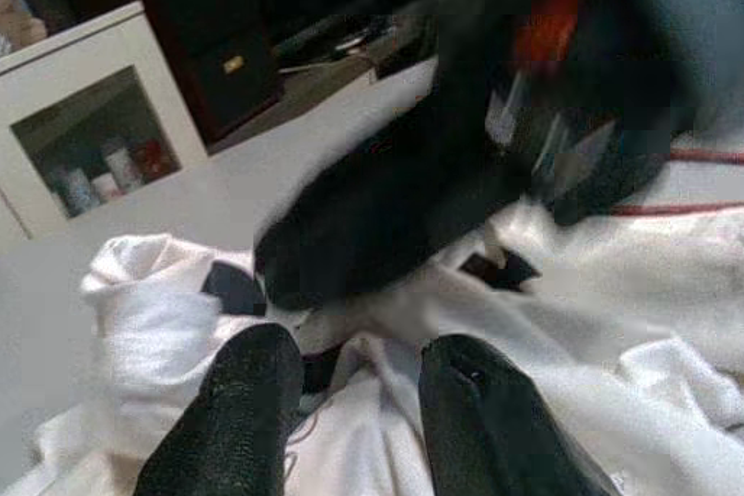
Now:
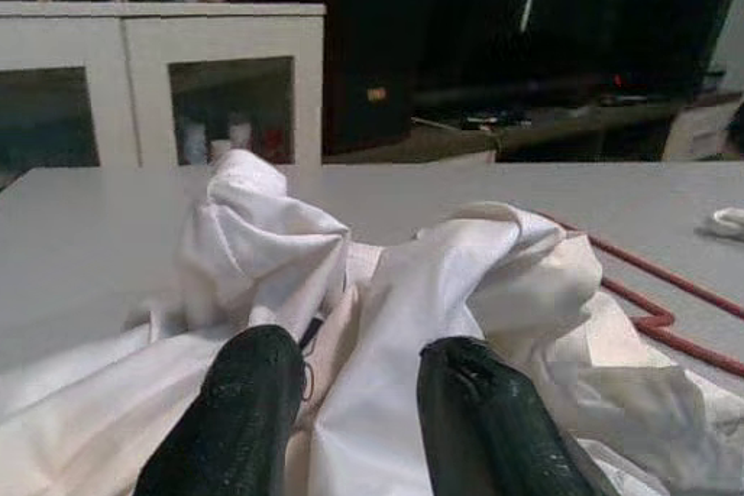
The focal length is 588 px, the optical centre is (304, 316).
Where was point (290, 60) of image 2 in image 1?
[131, 69]
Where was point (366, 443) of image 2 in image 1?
out of view
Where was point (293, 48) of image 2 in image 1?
[128, 57]
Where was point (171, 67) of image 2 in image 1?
[15, 128]
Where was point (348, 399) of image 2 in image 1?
hidden
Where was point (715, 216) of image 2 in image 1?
hidden
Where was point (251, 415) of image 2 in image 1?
on the gripper
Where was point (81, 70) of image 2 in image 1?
out of view
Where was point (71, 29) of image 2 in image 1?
out of view
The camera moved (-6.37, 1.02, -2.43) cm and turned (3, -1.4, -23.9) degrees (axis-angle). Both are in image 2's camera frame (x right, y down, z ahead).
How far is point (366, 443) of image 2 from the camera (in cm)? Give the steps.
Match in image 1: out of view, so can't triangulate
Estimated depth ≈ 19.9 cm
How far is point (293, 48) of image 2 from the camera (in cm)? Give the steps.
Match in image 1: (128, 57)
Lens distortion: small
With the camera's turn undone = (128, 57) rotated by (-3, 1.4, 23.9) degrees = (257, 49)
Disparity in x = 257 - 293 = -36 px
Pixels from centre = 257 - 304 = -47 px
Depth = (focal length × move right - pixels from centre × move ahead) / disparity = (588 × (-6.37) - (-47) × (-2.43)) / (-36) = (-3745.56 - 114.21) / (-36) = -3859.77 / (-36) = 107.2 cm
